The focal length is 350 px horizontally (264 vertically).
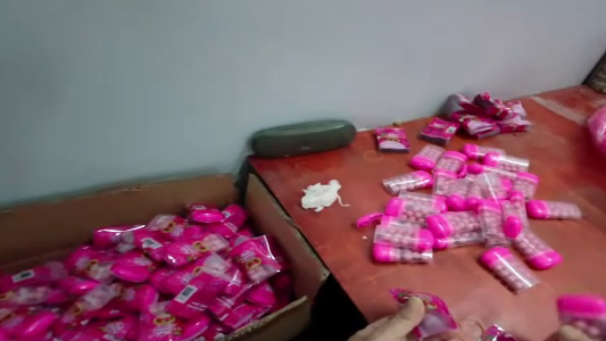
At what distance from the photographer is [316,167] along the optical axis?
556 millimetres

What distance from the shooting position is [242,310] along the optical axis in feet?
1.534

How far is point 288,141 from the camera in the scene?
1.771 ft

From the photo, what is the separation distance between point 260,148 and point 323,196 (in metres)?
0.141

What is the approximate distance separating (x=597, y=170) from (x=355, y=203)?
0.434m

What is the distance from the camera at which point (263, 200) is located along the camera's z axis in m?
0.522

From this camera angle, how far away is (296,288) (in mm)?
470

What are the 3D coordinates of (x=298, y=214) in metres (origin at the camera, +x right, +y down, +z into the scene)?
(-0.004, 0.078, 0.477)

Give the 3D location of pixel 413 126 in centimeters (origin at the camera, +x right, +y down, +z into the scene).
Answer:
(20.2, -10.7, 63.5)

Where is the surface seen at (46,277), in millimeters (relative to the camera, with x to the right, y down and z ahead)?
(-335, 194, 539)

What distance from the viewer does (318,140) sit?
0.552m

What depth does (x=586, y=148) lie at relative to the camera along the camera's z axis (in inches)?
22.54

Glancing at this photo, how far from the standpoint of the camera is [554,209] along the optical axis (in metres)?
0.436

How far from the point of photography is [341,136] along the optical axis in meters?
0.555

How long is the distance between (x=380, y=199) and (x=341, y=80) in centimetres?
83.1

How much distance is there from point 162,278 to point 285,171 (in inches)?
9.55
